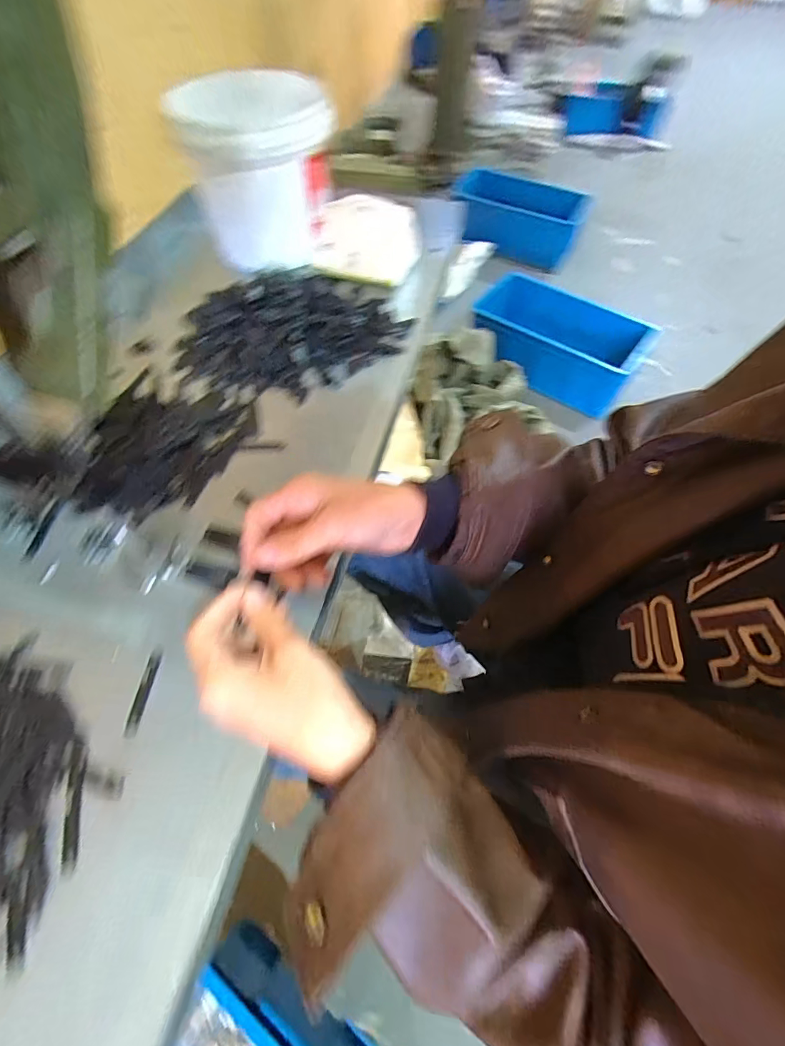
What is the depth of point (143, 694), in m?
0.305
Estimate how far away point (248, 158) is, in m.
0.474
